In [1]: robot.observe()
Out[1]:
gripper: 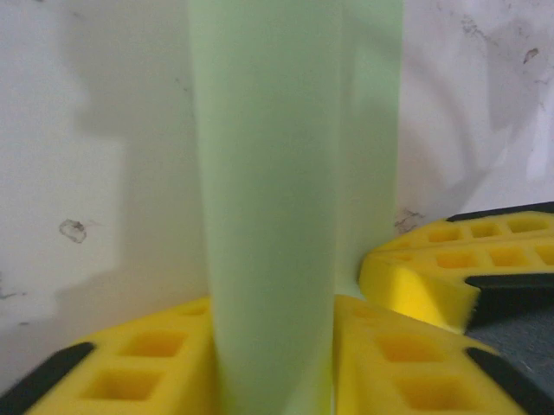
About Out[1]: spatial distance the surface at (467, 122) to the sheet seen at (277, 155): 4.7 inches
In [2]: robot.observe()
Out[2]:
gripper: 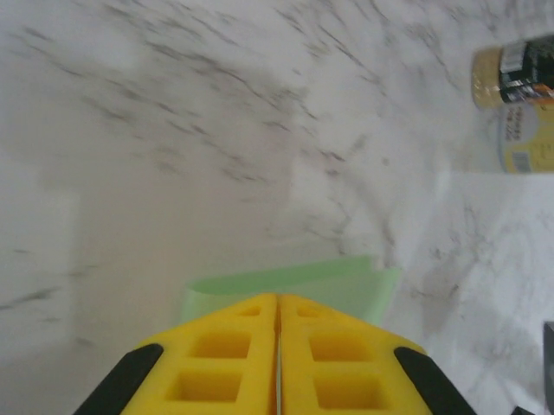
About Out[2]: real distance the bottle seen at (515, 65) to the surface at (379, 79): 4.4 inches
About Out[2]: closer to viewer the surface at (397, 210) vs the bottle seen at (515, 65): the surface at (397, 210)
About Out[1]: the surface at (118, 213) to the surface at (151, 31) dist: 1.5 inches
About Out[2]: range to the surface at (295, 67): 4.6 inches
